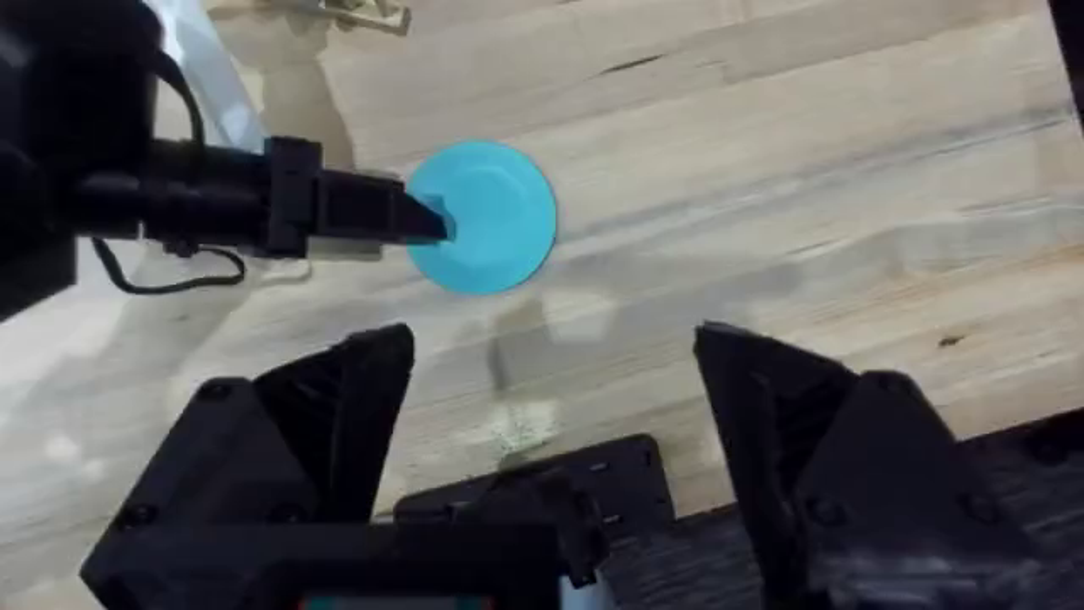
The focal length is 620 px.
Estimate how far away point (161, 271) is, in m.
0.46
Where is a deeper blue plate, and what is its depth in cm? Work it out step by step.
Position in the image: (480, 183)
Opposite edges: (480, 141), (484, 291)
Size in pixels = √((484 - 480)² + (291 - 141)²) = 150 px
Real size ≈ 11.3 cm
Depth = focal length · real size / size in pixels = 620 · 11.3 / 150 = 46.7 cm
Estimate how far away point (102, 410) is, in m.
0.45
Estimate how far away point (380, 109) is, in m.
0.47
